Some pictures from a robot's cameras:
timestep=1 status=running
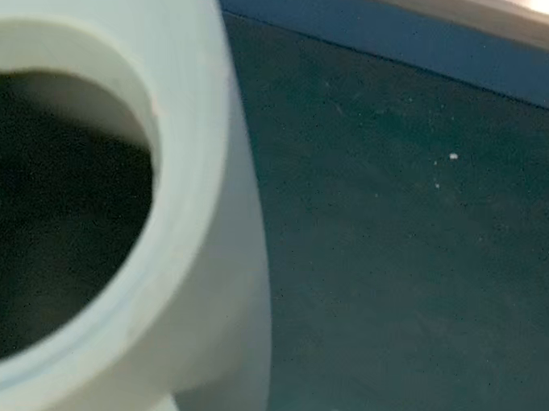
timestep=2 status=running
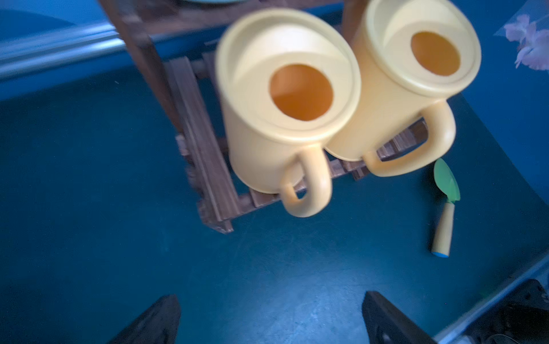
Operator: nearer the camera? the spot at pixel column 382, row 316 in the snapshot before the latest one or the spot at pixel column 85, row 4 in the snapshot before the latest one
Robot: The spot at pixel column 85, row 4 in the snapshot before the latest one
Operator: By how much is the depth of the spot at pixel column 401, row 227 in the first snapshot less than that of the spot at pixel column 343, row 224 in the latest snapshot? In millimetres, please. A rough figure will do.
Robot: 118 mm
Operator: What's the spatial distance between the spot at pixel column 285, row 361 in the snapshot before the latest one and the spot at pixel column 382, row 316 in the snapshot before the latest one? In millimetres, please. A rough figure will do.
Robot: Approximately 42 mm
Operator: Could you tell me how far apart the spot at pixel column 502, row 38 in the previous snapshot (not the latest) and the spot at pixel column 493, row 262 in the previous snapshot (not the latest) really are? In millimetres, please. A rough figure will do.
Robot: Approximately 80 mm
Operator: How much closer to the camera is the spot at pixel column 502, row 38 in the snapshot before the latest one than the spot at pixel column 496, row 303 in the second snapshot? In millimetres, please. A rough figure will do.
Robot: 115 mm
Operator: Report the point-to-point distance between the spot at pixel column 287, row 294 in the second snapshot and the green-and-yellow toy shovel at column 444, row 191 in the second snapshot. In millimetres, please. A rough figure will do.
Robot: Approximately 378 mm
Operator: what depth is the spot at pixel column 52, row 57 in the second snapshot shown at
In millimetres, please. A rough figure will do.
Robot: Approximately 328 mm
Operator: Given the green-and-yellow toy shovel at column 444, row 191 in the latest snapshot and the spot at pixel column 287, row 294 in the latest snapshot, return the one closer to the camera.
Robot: The spot at pixel column 287, row 294 in the latest snapshot
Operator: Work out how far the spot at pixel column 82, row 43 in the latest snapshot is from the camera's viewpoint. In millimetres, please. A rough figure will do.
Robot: Approximately 334 mm
